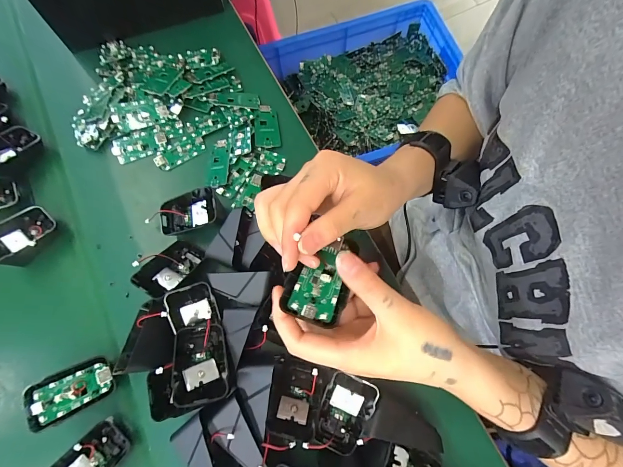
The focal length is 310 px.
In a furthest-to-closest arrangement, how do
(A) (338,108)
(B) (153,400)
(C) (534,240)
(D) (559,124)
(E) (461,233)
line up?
(A) (338,108) → (E) (461,233) → (B) (153,400) → (C) (534,240) → (D) (559,124)

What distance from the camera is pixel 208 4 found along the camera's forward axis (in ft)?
1.564

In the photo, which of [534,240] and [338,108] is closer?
[534,240]

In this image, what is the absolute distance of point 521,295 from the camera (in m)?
0.248

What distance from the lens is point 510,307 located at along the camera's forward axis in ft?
0.866

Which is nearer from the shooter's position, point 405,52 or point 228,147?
point 228,147

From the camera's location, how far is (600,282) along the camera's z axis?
188mm

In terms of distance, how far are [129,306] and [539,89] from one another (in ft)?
1.367

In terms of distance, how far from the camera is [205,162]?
38.6 cm

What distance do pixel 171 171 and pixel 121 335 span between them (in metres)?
0.197

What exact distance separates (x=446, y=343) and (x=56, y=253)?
0.435 meters

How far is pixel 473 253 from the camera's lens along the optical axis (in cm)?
34.9

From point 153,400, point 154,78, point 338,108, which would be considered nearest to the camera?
point 153,400

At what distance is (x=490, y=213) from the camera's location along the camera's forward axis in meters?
0.270

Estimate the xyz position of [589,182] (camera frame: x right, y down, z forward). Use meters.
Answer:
(0.174, -0.032, 0.191)

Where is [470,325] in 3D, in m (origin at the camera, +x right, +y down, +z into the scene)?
(0.187, 0.108, 0.359)

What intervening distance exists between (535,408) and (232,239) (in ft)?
0.958

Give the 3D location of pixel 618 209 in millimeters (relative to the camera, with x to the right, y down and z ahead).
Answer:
(175, -14, 174)

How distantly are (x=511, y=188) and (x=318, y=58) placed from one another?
2.480 feet

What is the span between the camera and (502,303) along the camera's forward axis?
274mm

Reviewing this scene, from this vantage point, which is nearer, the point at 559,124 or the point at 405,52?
the point at 559,124

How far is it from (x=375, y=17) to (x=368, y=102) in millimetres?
235

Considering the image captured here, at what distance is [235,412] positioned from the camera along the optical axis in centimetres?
26.5
